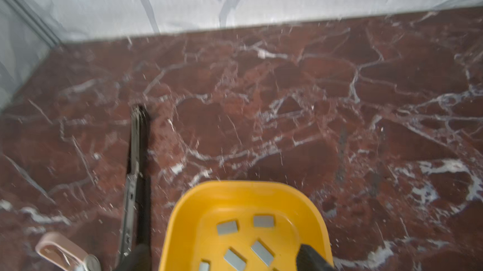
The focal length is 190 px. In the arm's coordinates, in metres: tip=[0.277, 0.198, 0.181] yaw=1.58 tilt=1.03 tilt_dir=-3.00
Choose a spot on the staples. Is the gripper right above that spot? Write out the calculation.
Staples: pixel (262, 252)
Spot straight below the gripper: (249, 262)
Gap right in the picture ~ 0.017 m
Gap up in the picture ~ 0.010 m
Picture right, in the arm's axes = (cos(yaw), sin(yaw)) = (cos(1.58), sin(1.58)) = (-0.009, 1.000)
Picture up, in the arm's axes = (-sin(yaw), cos(yaw)) = (-1.000, -0.009)
Move = gap right * picture right + gap up * picture up = 0.017 * (-0.009, 1.000) + 0.010 * (-1.000, -0.009) = (-0.010, 0.017) m
Goal = tip + move = (0.277, 0.198) + (-0.010, 0.017) = (0.267, 0.215) m
Distance to move = sqrt((-0.010)**2 + 0.017**2) = 0.01972 m
Lined up (within 0.02 m)? 0.01972 < 0.02, so yes
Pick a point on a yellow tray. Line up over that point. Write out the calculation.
Yellow tray: pixel (180, 209)
Spot straight below the gripper: (249, 262)
Gap right in the picture ~ -0.069 m
Gap up in the picture ~ 0.051 m
Picture right, in the arm's axes = (cos(yaw), sin(yaw)) = (cos(1.58), sin(1.58)) = (-0.009, 1.000)
Picture up, in the arm's axes = (-sin(yaw), cos(yaw)) = (-1.000, -0.009)
Move = gap right * picture right + gap up * picture up = -0.069 * (-0.009, 1.000) + 0.051 * (-1.000, -0.009) = (-0.050, -0.069) m
Goal = tip + move = (0.277, 0.198) + (-0.050, -0.069) = (0.227, 0.129) m
Distance to move = sqrt((-0.050)**2 + (-0.069)**2) = 0.085 m
Lined up before the move (within 0.02 m)? 0.085 >= 0.02, so no
